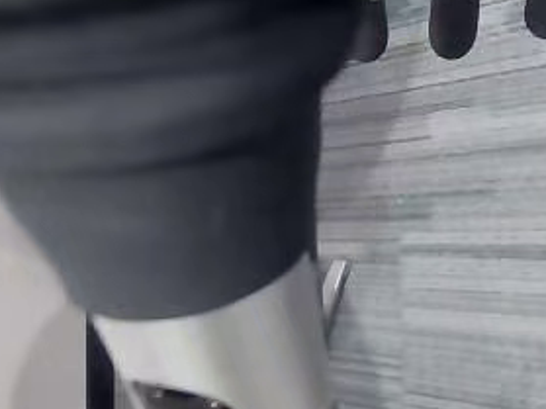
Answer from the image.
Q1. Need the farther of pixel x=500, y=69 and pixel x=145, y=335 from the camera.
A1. Pixel x=500, y=69 is further.

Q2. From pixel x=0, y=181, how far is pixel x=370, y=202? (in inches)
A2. Close to 27.3 inches.

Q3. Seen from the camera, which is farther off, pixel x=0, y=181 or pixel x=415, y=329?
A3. Pixel x=415, y=329, by depth.

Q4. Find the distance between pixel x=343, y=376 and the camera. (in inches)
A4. 29.6 inches or so.

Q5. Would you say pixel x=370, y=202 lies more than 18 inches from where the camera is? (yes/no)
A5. Yes.

